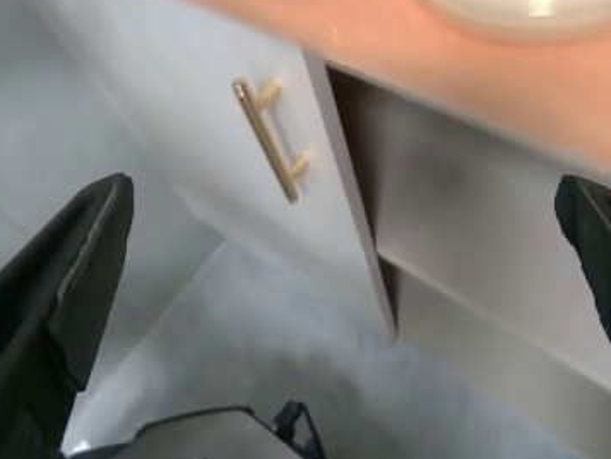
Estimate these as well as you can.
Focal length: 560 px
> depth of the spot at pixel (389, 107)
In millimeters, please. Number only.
666
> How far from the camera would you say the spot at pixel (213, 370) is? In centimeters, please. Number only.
104.7
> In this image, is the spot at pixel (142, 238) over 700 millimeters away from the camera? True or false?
true
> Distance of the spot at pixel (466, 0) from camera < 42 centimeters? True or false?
true
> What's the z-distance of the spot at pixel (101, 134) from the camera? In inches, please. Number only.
32.1
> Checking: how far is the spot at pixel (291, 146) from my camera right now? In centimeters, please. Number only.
48.0
